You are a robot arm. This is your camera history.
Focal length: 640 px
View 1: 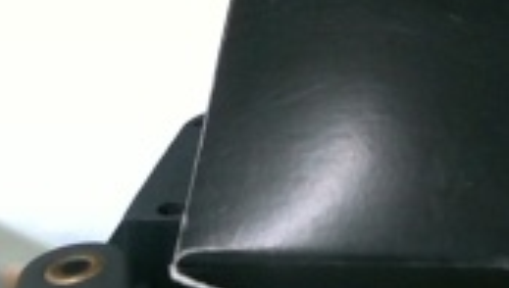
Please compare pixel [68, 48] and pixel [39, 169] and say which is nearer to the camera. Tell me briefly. That would be pixel [39, 169].
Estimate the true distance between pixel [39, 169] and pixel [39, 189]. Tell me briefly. Roughly 1.6 cm.
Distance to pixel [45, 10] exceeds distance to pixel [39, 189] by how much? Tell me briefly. Just about 13.0 cm.
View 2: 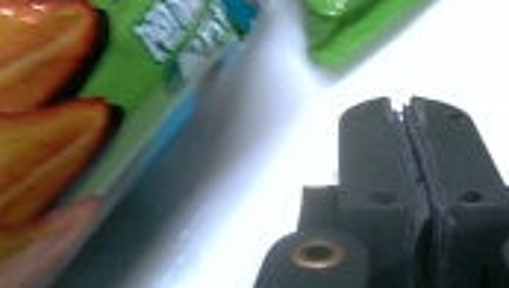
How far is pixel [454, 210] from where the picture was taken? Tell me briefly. Its depth is about 7.7 cm.
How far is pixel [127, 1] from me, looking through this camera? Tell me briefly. Estimated at 10.8 cm.
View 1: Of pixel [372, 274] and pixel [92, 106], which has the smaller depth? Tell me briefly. Pixel [372, 274].
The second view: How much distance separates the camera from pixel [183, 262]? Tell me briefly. It's 15.4 cm away.
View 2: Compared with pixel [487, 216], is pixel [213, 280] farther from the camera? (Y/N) Y
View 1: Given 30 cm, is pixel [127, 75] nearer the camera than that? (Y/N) N
